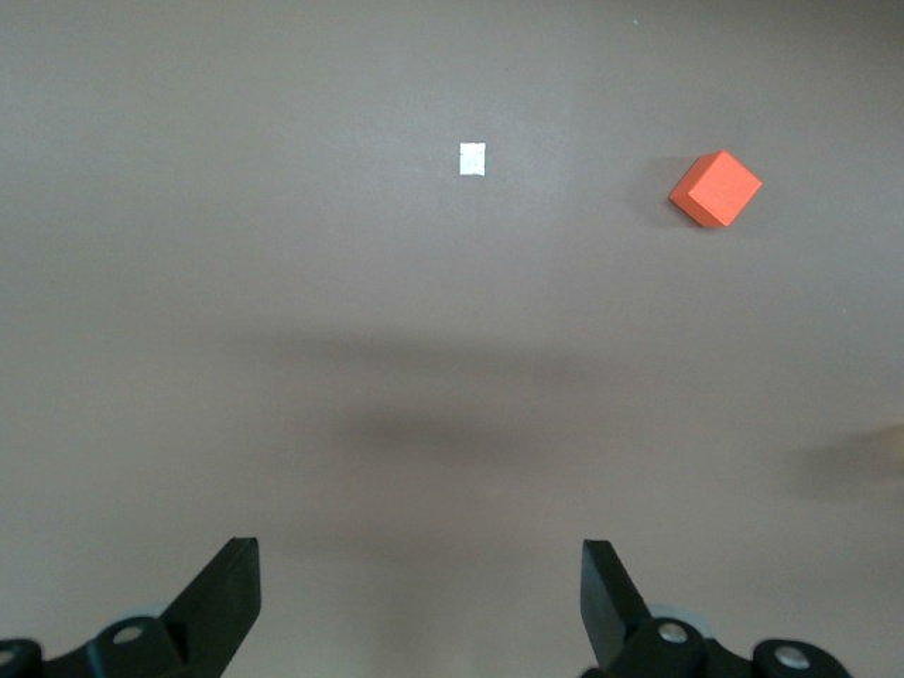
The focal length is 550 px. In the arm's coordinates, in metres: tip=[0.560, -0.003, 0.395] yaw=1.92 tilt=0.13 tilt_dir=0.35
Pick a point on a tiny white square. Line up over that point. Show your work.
Tiny white square: pixel (473, 160)
Spot straight below the gripper: (445, 319)
Offset right in the picture ≈ 0.032 m
Offset up in the picture ≈ 0.154 m
Picture right, in the arm's axes = (cos(yaw), sin(yaw)) = (cos(1.92), sin(1.92)) = (-0.342, 0.940)
Picture up, in the arm's axes = (-sin(yaw), cos(yaw)) = (-0.940, -0.342)
Move = offset right * picture right + offset up * picture up = 0.032 * (-0.342, 0.940) + 0.154 * (-0.940, -0.342) = (-0.156, -0.023) m
Goal = tip + move = (0.560, -0.003) + (-0.156, -0.023) = (0.404, -0.026) m
Length of the move = sqrt((-0.156)^2 + (-0.023)^2) = 0.158 m
Already lined up (within 0.02 m)? 0.158 >= 0.02, so no
